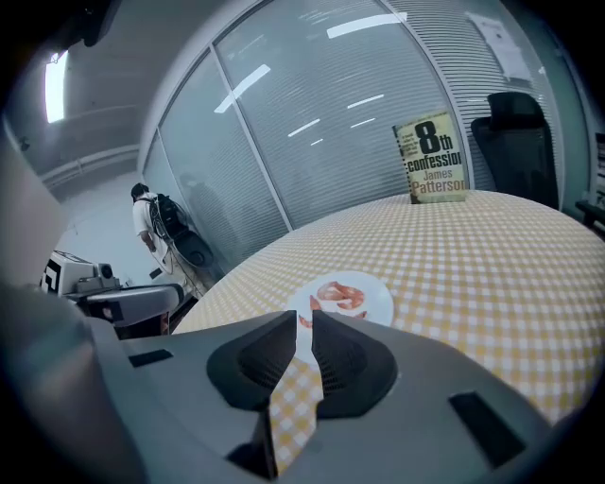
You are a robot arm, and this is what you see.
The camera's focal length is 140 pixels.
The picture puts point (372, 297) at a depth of 169 mm.
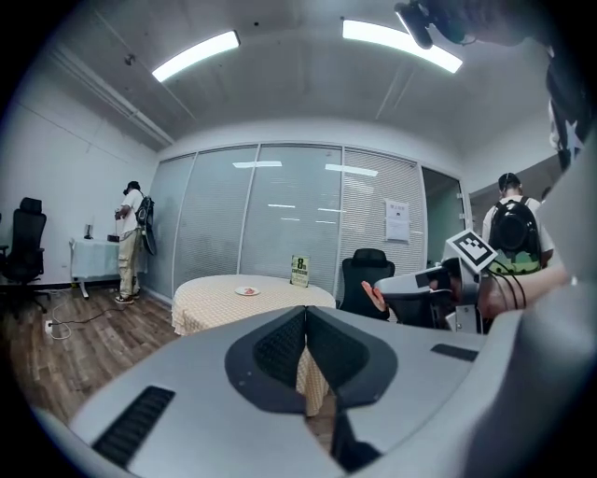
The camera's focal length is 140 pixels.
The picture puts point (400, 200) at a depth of 1470 mm.
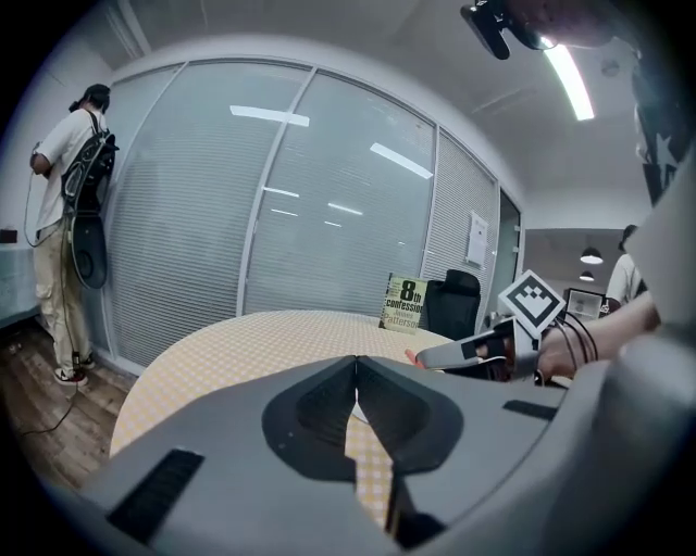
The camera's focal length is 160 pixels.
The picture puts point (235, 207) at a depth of 695 mm.
